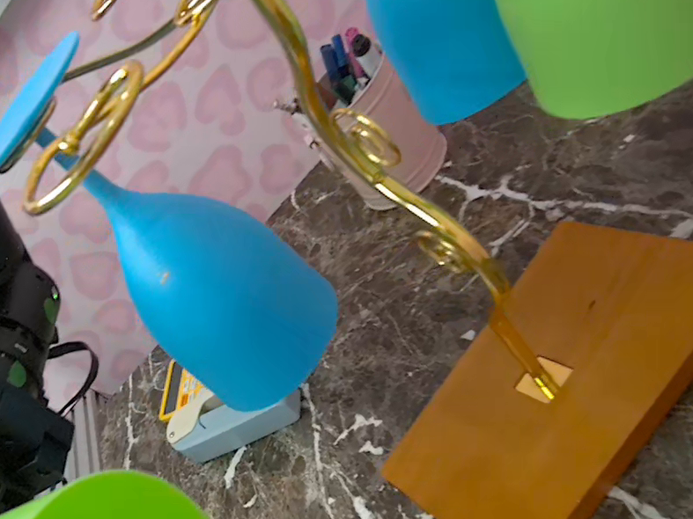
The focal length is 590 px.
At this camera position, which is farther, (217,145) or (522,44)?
(217,145)

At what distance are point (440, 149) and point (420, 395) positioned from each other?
25.2 centimetres

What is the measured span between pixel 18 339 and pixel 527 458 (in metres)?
0.31

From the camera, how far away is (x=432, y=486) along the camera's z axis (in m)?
0.41

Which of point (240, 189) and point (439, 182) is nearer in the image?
point (439, 182)

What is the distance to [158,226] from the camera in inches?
10.17

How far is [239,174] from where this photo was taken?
82.6 centimetres

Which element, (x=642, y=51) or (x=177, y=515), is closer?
(x=177, y=515)

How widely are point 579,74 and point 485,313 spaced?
0.799 ft

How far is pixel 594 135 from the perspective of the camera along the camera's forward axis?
0.55 metres

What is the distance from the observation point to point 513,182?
1.862 ft

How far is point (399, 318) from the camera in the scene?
54.6 centimetres

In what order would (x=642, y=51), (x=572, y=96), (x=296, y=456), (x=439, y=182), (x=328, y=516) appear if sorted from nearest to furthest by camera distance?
(x=642, y=51)
(x=572, y=96)
(x=328, y=516)
(x=296, y=456)
(x=439, y=182)

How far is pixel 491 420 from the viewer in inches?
16.29

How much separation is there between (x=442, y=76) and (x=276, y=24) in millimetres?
118

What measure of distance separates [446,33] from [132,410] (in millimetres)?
584

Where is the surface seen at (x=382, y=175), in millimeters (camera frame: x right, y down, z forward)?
(14, -37, 318)

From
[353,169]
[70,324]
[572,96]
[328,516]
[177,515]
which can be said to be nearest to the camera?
[177,515]

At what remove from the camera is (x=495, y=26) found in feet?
1.08

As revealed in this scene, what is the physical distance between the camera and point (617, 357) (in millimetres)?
396

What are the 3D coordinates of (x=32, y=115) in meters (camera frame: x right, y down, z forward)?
(-0.111, -0.049, 0.200)

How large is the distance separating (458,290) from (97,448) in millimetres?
507

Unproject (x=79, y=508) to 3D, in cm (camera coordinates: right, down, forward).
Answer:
(-6.3, 5.5, 12.6)
